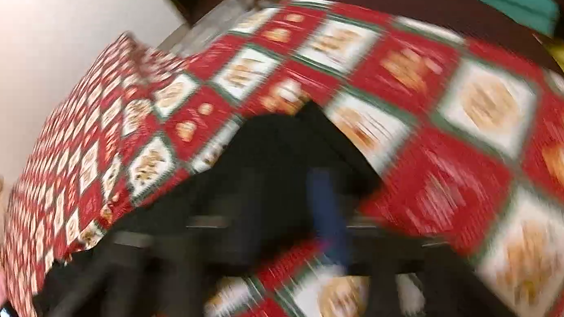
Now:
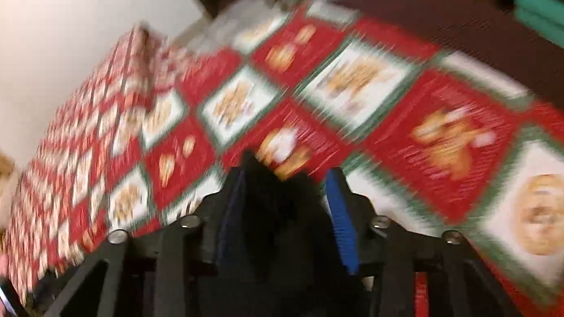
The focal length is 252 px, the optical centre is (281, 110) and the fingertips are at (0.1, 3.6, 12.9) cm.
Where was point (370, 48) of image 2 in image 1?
[348, 20]
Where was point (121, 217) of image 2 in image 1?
[144, 178]
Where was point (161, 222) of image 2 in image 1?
[188, 171]
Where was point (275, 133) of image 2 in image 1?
[282, 84]
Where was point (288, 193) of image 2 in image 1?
[301, 119]
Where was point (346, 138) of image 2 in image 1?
[337, 78]
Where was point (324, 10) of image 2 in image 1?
[308, 0]
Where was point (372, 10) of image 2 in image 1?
out of view
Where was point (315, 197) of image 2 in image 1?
[321, 113]
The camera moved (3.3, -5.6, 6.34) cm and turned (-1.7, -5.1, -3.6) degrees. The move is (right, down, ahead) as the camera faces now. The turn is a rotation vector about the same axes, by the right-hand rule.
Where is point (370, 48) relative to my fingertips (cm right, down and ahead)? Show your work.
Match in image 1: (348, 20)
Lens distortion: too large to triangulate
Depth by eye ≈ 21.7 cm
Right of the camera ≈ 8.2 cm
Down from the camera ≈ -5.7 cm
From the fingertips = (right, down, depth) - fingertips = (8.2, -5.7, 21.7) - (0.1, 3.6, 12.9) = (8.1, -9.3, 8.8) cm
Between the fingers? no
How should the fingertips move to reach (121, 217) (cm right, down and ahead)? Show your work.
Match in image 1: (144, 178)
Lens distortion: too large to triangulate
Depth by eye ≈ 23.2 cm
Right of the camera ≈ -18.9 cm
Down from the camera ≈ 12.6 cm
From the fingertips = (right, down, depth) - fingertips = (-18.9, 12.6, 23.2) - (0.1, 3.6, 12.9) = (-19.0, 9.0, 10.3) cm
Between the fingers? no
